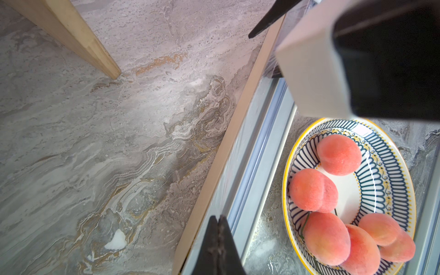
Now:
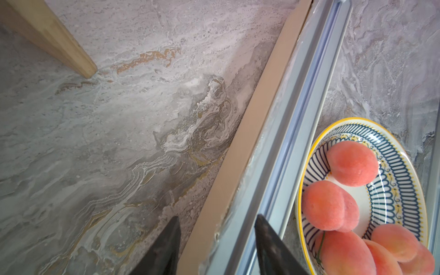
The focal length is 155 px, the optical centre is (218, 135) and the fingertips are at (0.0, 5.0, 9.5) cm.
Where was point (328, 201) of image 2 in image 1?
[309, 185]
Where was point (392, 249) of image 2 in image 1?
[374, 234]
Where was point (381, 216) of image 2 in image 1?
[370, 206]
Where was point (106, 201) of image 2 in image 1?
[127, 176]
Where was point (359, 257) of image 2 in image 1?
[335, 233]
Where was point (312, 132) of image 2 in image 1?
[288, 124]
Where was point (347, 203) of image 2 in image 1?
[327, 187]
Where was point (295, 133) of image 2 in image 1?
[269, 127]
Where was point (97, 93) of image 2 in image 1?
[121, 91]
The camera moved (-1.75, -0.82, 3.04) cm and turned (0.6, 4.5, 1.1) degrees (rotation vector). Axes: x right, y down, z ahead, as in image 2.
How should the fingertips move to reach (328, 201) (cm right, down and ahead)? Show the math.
Match in image 1: (309, 185)
Lens distortion: small
Corrected for the turn = (309, 185) rotated by (-0.6, -4.5, -1.1) degrees = (294, 183)
Shift in x = 294 - 328 = -34 px
Pixels from centre = 294 - 218 = 76 px
Depth = (focal length * move right - pixels from centre * move ahead) / shift = (155 * (-1.75) - 76 * 3.04) / (-34) = (-271.25 - 231.04) / (-34) = -502.29 / (-34) = 14.8 cm
Right of the camera ~ 10.6 cm
Down from the camera ~ 6.0 cm
Offset = (right, down, depth) - fingertips = (10.6, 6.0, 14.8) - (0.0, 5.0, 9.5) = (10.6, 1.0, 5.3) cm
If I closed now, would that point be between the fingertips? no
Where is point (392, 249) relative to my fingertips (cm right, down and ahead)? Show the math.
Match in image 1: (374, 234)
Lens distortion: small
Corrected for the turn = (374, 234) rotated by (-0.6, -4.5, -1.1) degrees = (354, 226)
Shift in x = 354 - 392 = -38 px
Pixels from centre = 354 - 218 = 136 px
Depth = (focal length * move right - pixels from centre * move ahead) / shift = (155 * (-1.75) - 136 * 3.04) / (-38) = (-271.25 - 413.44) / (-38) = -684.69 / (-38) = 18.0 cm
Right of the camera ~ 20.3 cm
Down from the camera ~ 12.5 cm
Offset = (right, down, depth) - fingertips = (20.3, 12.5, 18.0) - (0.0, 5.0, 9.5) = (20.3, 7.5, 8.5) cm
If I closed now, would that point be between the fingertips? no
